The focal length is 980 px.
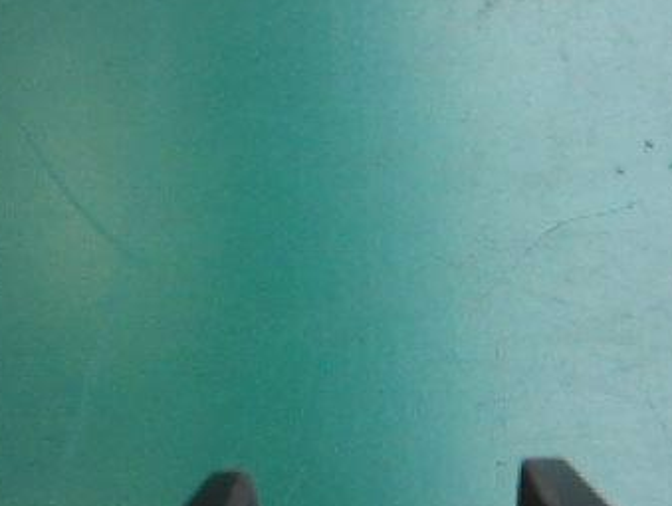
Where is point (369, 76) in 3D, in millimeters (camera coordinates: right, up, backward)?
(12, 62, -349)

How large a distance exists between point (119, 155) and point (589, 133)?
162mm

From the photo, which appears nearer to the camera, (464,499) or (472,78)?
(464,499)

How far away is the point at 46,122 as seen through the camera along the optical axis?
1.176 ft

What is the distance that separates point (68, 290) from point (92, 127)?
0.062 meters

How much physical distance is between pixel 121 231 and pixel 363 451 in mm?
113

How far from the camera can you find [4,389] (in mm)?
319

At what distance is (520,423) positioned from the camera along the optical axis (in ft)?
0.957

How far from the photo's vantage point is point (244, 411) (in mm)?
305

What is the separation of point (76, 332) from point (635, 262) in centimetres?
18.1

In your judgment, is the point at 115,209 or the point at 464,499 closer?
the point at 464,499

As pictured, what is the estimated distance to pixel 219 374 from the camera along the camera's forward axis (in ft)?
1.020

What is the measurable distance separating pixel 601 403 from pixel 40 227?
0.640 ft

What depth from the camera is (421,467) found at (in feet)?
0.954

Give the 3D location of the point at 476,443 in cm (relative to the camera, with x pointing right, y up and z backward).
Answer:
(4.2, -5.7, -29.1)

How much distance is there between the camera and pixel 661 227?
1.021 feet

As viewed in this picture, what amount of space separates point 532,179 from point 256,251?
95 millimetres

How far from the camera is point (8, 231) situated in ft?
1.123

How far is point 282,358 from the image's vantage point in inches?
12.21

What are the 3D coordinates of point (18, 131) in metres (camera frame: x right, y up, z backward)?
(-0.113, 0.043, -0.358)
